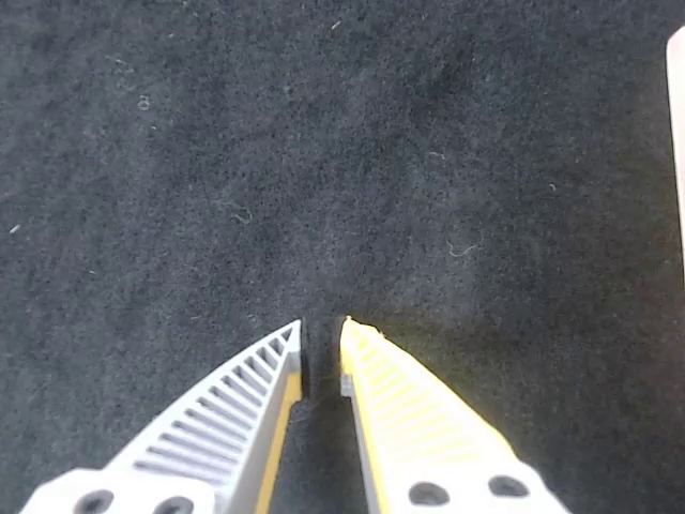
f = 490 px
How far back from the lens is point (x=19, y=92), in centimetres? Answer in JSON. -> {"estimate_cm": 15.5}
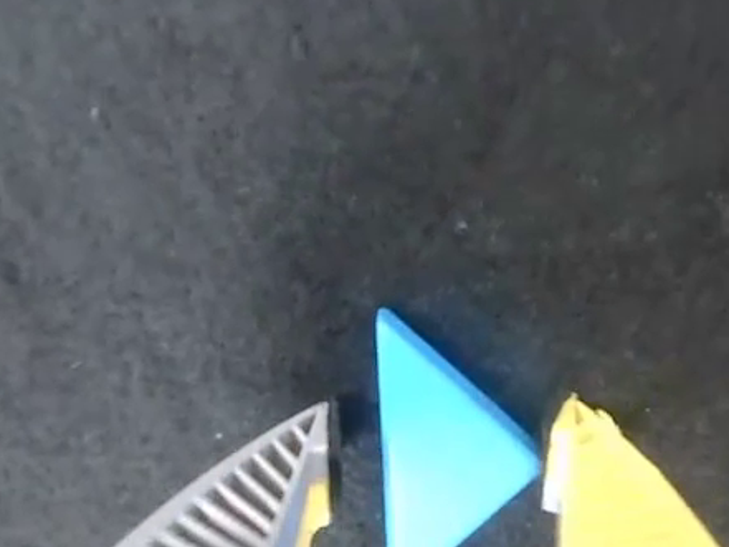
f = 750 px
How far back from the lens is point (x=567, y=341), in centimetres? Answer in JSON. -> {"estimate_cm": 10.9}
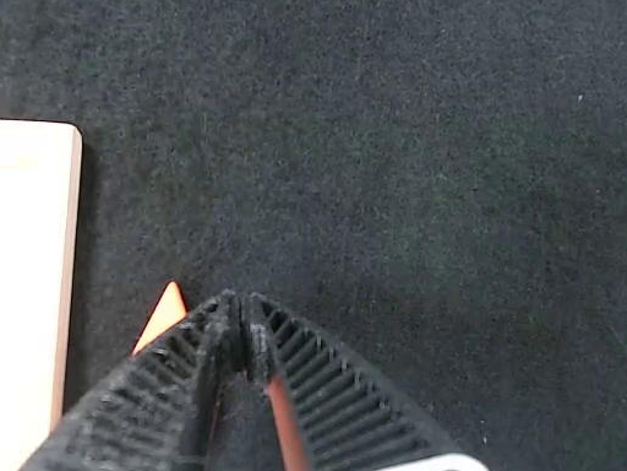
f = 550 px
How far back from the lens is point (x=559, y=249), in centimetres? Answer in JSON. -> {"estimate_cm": 16.8}
